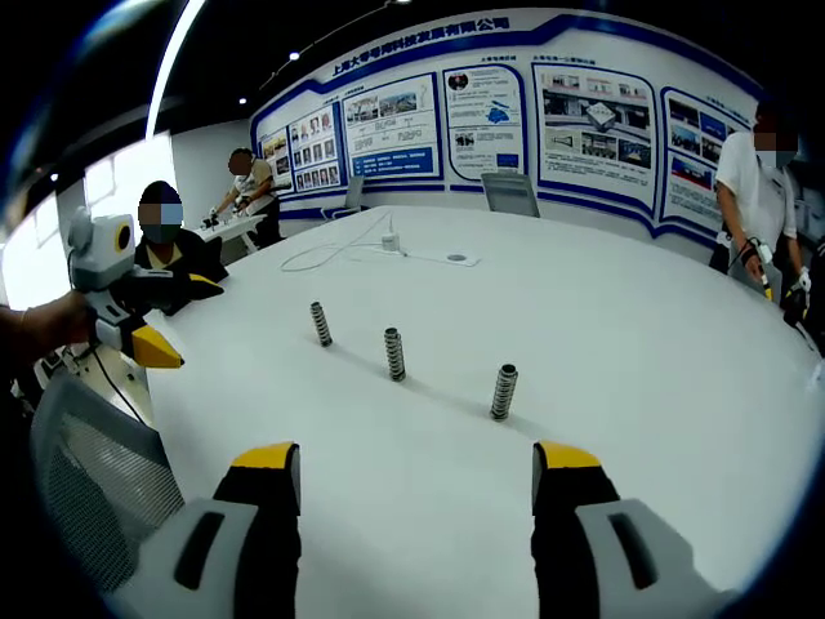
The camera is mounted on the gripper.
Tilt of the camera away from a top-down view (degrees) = 60 deg
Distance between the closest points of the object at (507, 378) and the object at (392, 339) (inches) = 3.7in
